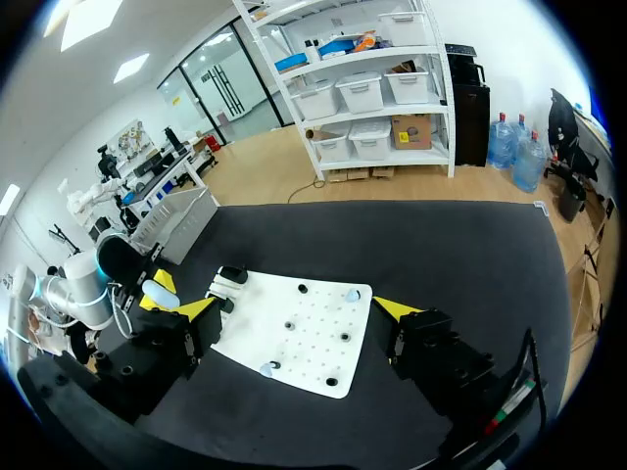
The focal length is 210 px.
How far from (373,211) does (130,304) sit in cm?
45.6

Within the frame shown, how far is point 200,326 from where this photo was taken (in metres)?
0.080

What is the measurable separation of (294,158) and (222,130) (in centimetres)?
253.6

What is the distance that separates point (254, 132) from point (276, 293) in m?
4.083

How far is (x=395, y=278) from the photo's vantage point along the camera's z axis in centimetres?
26.4

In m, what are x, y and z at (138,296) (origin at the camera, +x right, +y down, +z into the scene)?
(-0.262, 0.109, 0.245)

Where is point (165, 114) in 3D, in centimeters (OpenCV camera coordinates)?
(-307.8, -259.4, 340.5)

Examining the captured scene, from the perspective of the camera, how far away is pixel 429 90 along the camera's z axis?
1.179 metres

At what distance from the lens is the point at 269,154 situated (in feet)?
8.985

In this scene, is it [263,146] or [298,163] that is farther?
[263,146]

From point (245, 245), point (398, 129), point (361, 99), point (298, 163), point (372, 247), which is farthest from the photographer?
point (298, 163)

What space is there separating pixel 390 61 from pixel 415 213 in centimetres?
161.5

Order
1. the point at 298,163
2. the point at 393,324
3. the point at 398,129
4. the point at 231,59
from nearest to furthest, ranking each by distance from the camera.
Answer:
the point at 393,324 → the point at 398,129 → the point at 298,163 → the point at 231,59

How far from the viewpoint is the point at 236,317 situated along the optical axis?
0.308 m

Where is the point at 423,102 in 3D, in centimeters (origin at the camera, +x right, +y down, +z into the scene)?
(81.5, -84.1, 101.0)

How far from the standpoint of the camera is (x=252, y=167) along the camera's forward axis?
266.4 cm

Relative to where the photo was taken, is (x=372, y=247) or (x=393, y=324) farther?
(x=372, y=247)

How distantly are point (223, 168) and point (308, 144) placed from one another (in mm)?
2044

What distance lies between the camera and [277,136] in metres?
3.159

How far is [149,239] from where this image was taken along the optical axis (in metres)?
0.646

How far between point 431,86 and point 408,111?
569mm

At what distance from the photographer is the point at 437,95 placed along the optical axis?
1111mm

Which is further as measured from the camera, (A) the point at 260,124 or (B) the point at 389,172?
(A) the point at 260,124
